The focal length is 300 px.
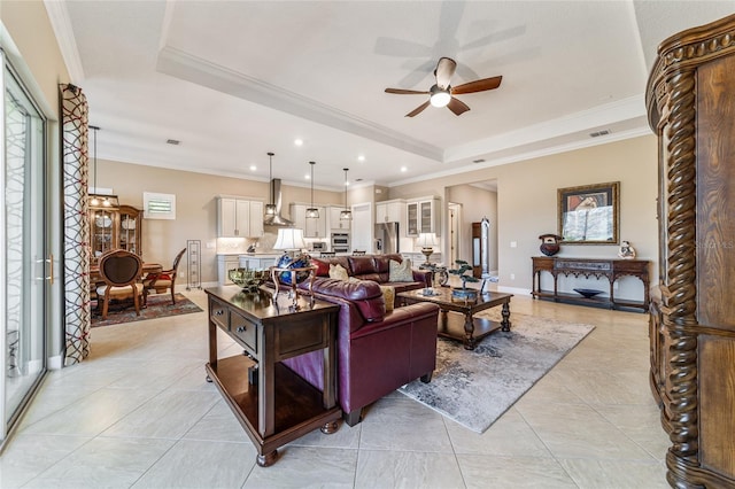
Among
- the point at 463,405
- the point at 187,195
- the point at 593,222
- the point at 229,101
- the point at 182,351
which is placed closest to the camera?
the point at 463,405

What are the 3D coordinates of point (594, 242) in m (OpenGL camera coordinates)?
(4.01, 0.03, -5.33)

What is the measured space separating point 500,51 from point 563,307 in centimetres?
418

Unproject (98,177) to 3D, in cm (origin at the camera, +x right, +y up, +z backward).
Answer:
(-546, 136, -611)

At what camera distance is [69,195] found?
2.71 meters

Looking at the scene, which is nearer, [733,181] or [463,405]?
[733,181]

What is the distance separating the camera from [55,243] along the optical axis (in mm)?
2578

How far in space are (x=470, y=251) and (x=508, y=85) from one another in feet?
19.5

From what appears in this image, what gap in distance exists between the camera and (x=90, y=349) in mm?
3064

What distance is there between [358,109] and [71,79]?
3234 mm

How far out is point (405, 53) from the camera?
126 inches

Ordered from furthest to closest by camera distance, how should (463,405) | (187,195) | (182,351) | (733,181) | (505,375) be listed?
1. (187,195)
2. (182,351)
3. (505,375)
4. (463,405)
5. (733,181)

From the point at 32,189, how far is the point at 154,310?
2894mm

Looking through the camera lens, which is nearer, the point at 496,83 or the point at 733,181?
the point at 733,181

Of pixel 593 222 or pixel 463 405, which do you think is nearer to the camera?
pixel 463 405

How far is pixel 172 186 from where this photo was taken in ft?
22.6

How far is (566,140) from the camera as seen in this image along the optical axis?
5293 millimetres

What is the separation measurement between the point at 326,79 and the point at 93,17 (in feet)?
7.02

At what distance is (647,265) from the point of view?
470 centimetres

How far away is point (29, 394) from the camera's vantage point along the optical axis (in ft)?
7.00

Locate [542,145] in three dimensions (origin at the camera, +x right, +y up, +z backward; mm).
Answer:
(3225, 1829, -5551)

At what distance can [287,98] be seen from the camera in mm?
4062

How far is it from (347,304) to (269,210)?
22.2ft
